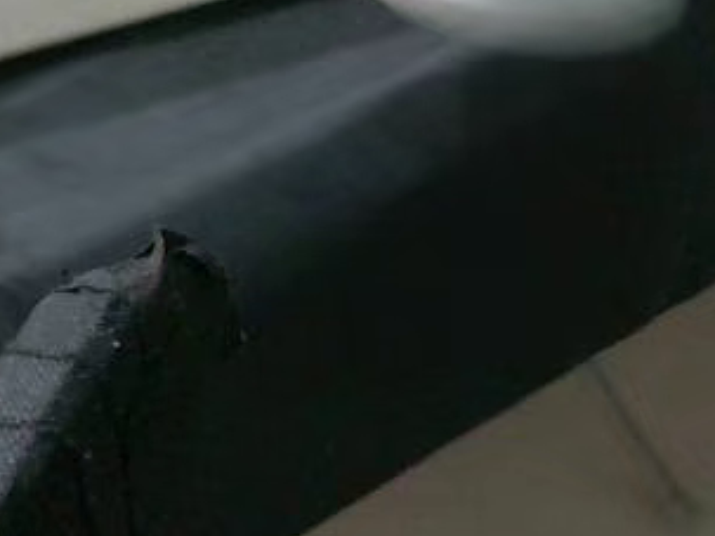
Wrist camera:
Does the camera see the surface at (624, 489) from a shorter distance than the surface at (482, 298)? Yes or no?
no
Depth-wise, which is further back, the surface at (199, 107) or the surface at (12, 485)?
The more distant is the surface at (199, 107).
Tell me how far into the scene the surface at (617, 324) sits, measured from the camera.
About 233 mm from the camera.
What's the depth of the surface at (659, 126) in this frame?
Maybe 202 mm.
